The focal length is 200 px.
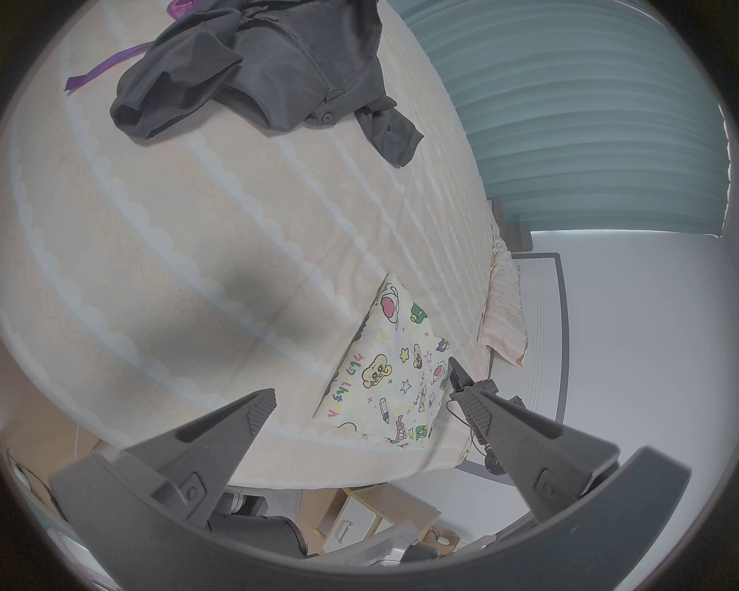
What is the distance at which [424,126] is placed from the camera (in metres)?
0.416

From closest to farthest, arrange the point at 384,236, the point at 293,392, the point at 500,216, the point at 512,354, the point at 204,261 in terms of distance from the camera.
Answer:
the point at 204,261 → the point at 293,392 → the point at 384,236 → the point at 512,354 → the point at 500,216

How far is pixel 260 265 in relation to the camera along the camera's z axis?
16.5 centimetres

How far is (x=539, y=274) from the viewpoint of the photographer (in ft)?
3.623

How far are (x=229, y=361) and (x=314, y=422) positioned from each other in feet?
0.404

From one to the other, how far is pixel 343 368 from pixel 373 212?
214 millimetres

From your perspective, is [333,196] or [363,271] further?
[363,271]

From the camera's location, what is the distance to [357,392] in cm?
21.5

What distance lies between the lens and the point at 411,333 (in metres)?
0.296

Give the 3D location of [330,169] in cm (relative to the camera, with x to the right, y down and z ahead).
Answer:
(-4.7, -15.4, 21.7)

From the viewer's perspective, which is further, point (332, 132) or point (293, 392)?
point (332, 132)

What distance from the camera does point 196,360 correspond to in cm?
12.3

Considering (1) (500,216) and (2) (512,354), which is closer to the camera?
(2) (512,354)

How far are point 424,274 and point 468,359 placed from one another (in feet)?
1.542

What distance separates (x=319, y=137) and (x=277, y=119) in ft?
0.227

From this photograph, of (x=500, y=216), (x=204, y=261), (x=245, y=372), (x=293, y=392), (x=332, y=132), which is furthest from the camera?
(x=500, y=216)

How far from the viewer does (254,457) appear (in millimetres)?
148

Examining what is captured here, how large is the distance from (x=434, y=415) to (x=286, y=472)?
0.322 m

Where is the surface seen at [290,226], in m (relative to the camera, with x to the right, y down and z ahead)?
(-0.078, -0.070, 0.185)

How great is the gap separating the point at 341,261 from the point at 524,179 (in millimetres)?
1639

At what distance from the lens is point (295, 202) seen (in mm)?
187

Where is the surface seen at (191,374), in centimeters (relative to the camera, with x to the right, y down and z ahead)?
(-14.0, 6.2, 11.9)

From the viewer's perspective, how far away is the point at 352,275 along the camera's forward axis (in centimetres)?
24.8
